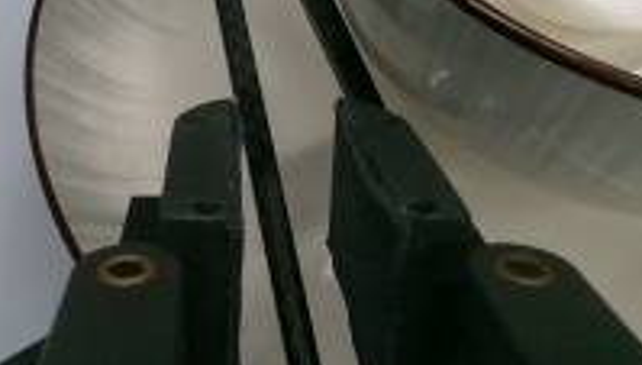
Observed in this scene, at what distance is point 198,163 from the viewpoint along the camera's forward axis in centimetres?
8.4

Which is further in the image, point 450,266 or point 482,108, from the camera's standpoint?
point 482,108

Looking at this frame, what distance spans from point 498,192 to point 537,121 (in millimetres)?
55

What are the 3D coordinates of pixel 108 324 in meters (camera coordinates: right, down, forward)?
(-0.019, 0.013, 0.061)

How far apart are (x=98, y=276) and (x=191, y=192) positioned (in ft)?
0.051

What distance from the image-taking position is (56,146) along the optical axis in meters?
0.124

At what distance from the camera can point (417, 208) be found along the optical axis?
0.261 feet

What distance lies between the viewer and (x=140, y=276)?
0.068 metres

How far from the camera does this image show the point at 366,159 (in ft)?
0.291

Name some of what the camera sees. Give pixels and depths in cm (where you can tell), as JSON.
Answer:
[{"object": "black chopsticks", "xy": [259, 150]}, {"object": "saucer", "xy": [127, 82], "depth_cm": 14.9}]

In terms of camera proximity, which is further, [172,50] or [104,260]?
[172,50]

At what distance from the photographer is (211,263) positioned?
0.075 m

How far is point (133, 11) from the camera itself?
0.512 feet

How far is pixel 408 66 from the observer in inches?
3.88

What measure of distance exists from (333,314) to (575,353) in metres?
0.062

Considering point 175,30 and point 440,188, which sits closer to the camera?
point 440,188

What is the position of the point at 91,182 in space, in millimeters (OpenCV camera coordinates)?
(-43, 0, 128)

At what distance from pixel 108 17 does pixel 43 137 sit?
41mm
